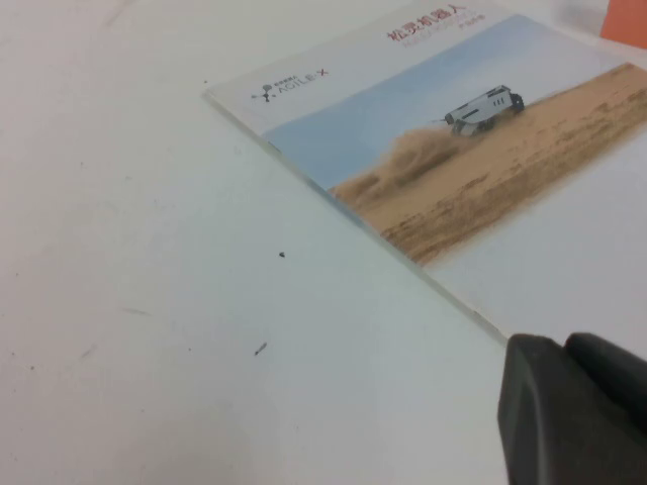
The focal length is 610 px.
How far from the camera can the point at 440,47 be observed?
1.281ft

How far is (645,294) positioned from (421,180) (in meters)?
0.111

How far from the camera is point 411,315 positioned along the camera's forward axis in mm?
249

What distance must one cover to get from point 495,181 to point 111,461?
0.212 meters

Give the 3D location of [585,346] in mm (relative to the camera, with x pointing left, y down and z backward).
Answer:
(-45, 16, -104)

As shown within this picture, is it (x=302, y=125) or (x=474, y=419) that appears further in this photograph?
(x=302, y=125)

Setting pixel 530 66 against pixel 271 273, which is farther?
pixel 530 66

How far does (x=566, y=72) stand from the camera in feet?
1.214

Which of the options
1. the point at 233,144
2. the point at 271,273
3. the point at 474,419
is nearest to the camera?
the point at 474,419

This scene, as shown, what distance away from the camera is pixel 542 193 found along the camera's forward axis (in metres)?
0.297

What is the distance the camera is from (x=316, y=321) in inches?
9.79

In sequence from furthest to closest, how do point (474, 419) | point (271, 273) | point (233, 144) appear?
1. point (233, 144)
2. point (271, 273)
3. point (474, 419)

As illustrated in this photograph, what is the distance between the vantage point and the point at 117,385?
0.761 ft

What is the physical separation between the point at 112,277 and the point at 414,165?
156 mm

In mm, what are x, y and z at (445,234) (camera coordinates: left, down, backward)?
(-59, -7, -280)

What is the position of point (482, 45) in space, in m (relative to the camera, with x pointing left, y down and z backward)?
(-0.105, -0.130, -0.392)

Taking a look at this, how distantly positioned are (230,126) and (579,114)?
193 mm

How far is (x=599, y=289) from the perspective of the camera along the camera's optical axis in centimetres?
25.6

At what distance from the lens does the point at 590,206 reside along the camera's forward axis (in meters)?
0.290

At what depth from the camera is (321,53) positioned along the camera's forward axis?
1.278 feet

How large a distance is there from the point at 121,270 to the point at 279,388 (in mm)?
93

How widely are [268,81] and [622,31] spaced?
0.226 metres

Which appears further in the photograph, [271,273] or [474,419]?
[271,273]
